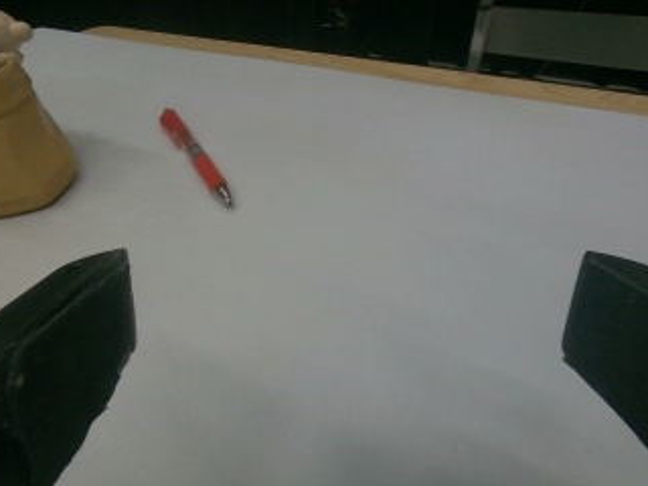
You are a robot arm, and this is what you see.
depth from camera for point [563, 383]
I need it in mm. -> 171 mm
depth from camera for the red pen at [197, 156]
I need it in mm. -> 287 mm
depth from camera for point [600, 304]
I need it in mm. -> 82 mm
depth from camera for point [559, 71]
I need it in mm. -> 1602 mm
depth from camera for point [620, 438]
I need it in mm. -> 156 mm
